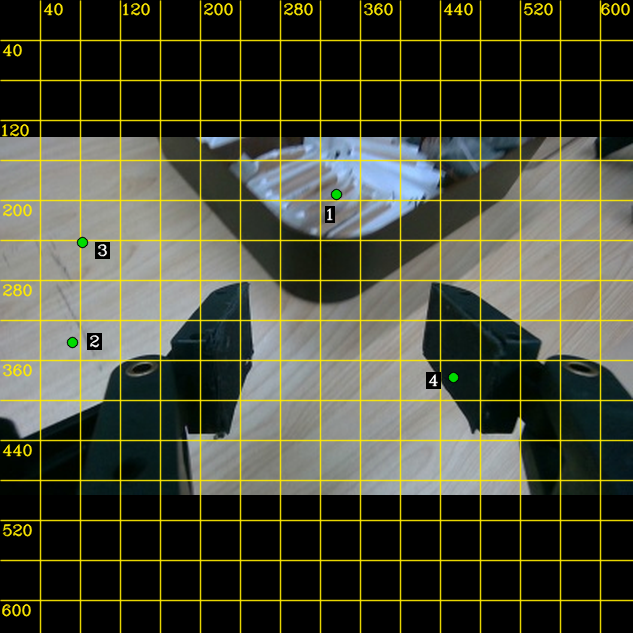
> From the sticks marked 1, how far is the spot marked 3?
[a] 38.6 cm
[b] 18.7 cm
b
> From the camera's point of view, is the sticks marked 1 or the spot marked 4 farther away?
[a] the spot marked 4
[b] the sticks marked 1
b
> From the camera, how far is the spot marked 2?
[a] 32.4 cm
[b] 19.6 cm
b
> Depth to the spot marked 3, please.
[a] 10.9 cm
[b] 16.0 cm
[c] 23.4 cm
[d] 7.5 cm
c
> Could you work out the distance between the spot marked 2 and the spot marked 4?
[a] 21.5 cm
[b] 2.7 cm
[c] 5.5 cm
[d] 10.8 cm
a
